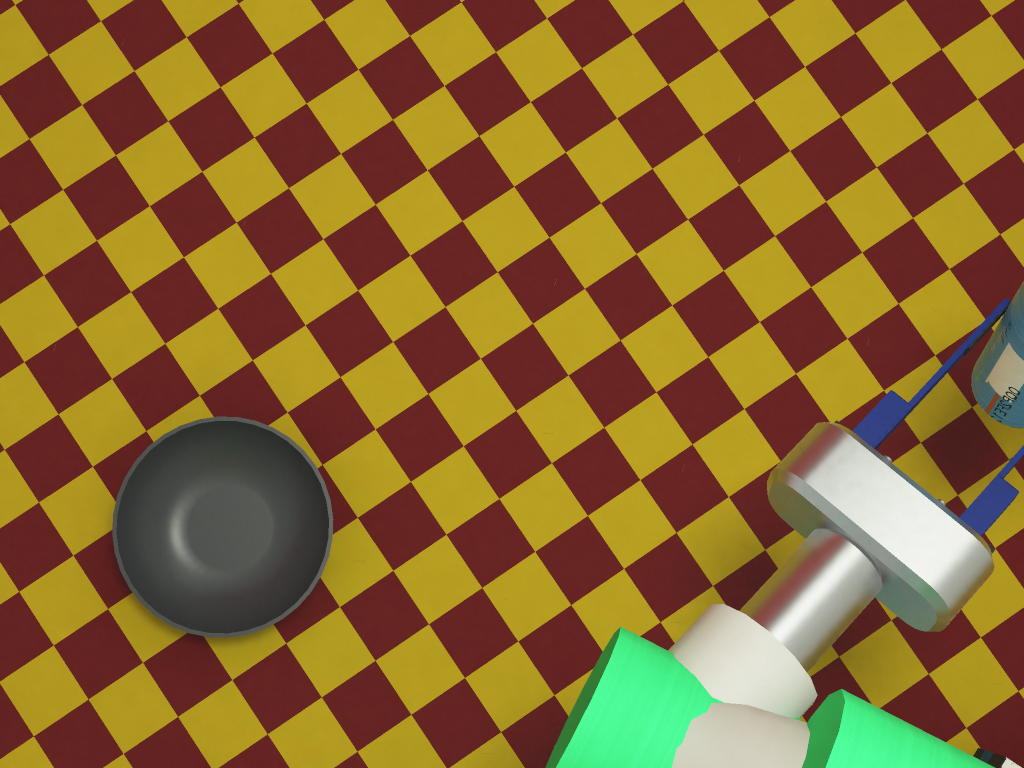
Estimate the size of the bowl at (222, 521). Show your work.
Real size ≈ 15.5 cm
Opposite edges: (222, 417), (222, 637)
Size in the image = 637 - 417 = 220 px
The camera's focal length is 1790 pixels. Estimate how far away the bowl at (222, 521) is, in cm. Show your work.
Depth = focal length · real size / size in the image = 1790 · 15.5 / 220 = 126.1 cm
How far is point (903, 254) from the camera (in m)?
1.328
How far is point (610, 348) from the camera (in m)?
1.318
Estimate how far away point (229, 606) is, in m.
1.282
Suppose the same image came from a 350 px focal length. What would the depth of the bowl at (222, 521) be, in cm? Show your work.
Depth = focal length · real size / size in the image = 350 · 15.5 / 220 = 24.7 cm
